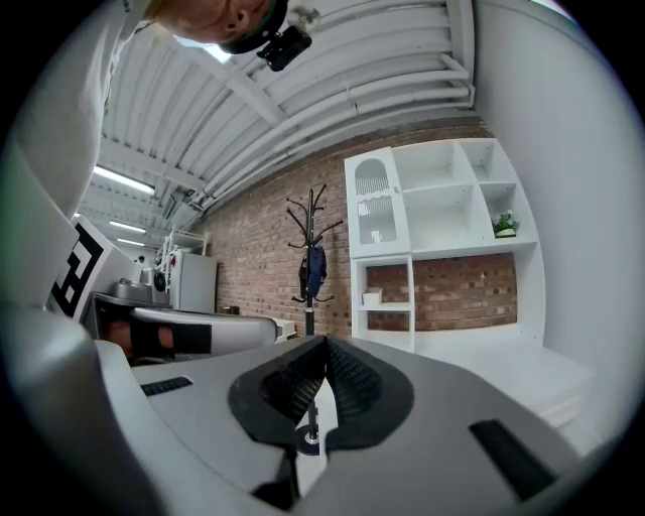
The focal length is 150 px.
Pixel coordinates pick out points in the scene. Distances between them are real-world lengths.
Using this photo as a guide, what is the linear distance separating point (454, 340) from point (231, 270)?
2.415 metres

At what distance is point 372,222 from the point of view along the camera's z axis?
0.820 m

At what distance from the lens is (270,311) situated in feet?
4.630

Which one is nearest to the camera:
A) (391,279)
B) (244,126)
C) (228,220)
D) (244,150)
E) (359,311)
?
(359,311)

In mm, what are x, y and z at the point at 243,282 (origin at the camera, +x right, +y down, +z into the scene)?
(-1004, 298, 1699)

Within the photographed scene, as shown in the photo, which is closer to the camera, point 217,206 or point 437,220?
point 437,220

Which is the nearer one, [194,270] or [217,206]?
[194,270]

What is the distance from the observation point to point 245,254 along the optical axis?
1.805 metres

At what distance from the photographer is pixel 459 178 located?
668 millimetres

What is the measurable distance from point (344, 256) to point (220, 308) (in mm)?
1901

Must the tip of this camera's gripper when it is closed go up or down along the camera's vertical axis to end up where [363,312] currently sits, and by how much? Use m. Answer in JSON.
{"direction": "down", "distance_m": 0.271}

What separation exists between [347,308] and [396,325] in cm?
36.6

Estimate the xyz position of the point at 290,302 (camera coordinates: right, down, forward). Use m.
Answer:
(-0.321, 0.406, 1.328)

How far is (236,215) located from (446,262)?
267.2 centimetres

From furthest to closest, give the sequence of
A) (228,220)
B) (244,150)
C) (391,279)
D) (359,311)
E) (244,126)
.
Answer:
1. (228,220)
2. (244,150)
3. (244,126)
4. (391,279)
5. (359,311)

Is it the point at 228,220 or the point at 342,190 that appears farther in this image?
the point at 228,220

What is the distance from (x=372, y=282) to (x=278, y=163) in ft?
5.531

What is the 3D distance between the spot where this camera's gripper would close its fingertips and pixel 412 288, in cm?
69.7

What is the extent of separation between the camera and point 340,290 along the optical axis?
115.1 centimetres

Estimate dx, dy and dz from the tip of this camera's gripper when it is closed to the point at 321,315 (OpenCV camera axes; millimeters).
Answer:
(-26, 408, 1060)

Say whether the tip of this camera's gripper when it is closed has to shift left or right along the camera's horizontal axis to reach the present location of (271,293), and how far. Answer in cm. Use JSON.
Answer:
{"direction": "left", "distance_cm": 54.1}

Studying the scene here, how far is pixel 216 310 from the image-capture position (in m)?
1.876

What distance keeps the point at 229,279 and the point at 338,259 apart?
1.578m

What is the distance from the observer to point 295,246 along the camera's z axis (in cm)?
140.7

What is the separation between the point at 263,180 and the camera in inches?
80.33

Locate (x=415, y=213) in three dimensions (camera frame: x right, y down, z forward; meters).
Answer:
(0.604, -0.304, 0.918)

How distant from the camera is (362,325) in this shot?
813 millimetres
